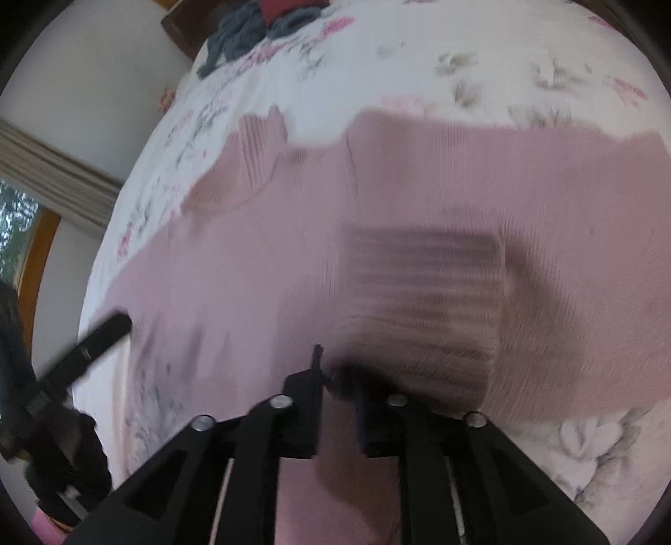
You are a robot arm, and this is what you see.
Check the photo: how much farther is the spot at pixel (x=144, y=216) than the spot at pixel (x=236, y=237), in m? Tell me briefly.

Approximately 0.220 m.

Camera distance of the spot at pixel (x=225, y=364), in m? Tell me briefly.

Estimated at 0.191 m.

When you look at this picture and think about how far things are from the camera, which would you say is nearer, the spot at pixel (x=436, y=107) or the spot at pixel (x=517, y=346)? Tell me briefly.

The spot at pixel (x=517, y=346), it seems.

